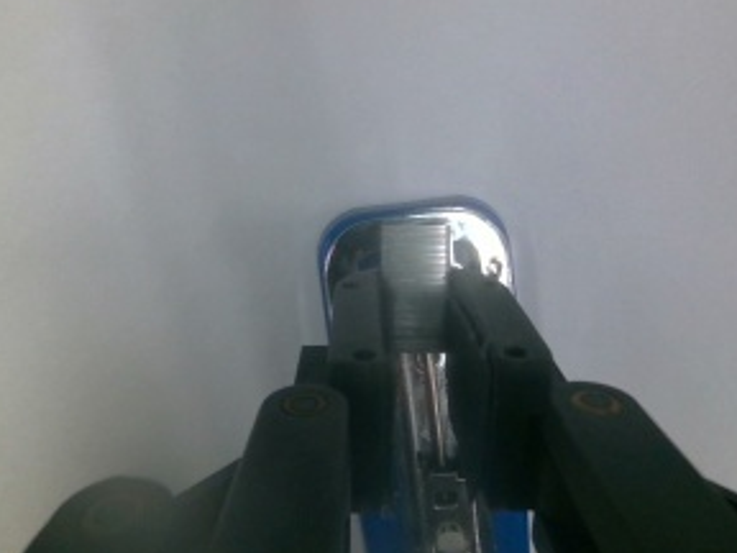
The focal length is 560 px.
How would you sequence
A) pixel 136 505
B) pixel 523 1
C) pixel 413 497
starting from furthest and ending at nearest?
1. pixel 523 1
2. pixel 413 497
3. pixel 136 505

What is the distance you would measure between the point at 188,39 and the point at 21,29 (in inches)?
2.08

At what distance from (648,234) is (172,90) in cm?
15.3

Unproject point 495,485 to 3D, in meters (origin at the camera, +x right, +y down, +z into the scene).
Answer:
(0.017, 0.028, 0.075)

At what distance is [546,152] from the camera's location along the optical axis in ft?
0.557

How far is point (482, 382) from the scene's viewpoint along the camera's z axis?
7.6 centimetres

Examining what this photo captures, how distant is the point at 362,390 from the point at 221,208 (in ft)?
0.379

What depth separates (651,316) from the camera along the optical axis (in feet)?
0.566

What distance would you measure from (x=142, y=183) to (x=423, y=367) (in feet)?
0.353

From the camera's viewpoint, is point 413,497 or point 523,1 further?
point 523,1

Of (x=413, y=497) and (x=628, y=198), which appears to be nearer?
(x=413, y=497)

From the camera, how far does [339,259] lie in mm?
160

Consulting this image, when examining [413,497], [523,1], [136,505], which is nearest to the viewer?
[136,505]

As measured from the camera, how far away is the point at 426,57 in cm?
16.9

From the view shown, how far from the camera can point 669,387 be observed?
17.4 centimetres

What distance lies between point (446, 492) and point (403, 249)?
72mm

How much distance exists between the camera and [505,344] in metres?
0.077

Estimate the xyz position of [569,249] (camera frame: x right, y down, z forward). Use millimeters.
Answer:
(62, -8, 172)

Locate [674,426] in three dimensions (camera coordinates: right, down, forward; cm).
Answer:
(9.7, 4.7, 17.5)

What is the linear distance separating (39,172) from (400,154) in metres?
0.114

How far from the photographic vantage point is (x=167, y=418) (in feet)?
0.590

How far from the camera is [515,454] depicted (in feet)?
0.243

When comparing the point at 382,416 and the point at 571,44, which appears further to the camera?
the point at 571,44
